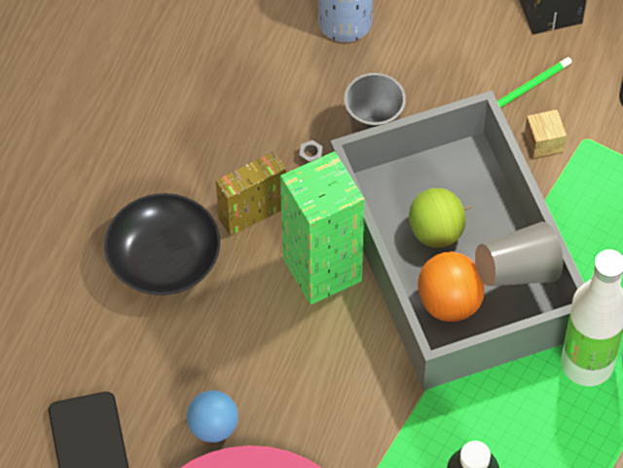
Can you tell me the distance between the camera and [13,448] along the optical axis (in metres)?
2.536

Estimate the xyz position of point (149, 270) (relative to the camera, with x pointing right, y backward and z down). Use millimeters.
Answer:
(-186, -2640, 42)

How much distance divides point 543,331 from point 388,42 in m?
0.455

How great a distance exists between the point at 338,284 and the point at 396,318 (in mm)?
80

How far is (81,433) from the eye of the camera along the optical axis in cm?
253.5

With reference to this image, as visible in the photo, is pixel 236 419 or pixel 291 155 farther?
pixel 291 155

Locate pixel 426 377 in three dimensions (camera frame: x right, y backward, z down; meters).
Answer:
(0.128, -2.541, 0.159)

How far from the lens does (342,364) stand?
8.481 feet

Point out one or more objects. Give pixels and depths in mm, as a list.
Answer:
- bowl (162, 244): 2657 mm
- ball (212, 416): 2494 mm

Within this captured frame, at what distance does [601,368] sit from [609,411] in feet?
0.183

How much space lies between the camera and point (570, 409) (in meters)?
2.556

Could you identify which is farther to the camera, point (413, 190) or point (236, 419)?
point (413, 190)

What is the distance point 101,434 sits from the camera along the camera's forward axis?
8.315 feet

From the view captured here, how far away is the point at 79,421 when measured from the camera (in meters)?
2.542

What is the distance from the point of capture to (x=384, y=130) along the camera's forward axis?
2.648m

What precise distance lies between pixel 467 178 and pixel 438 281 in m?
0.195

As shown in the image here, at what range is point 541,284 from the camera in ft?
8.629

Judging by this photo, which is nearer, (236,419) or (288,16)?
(236,419)
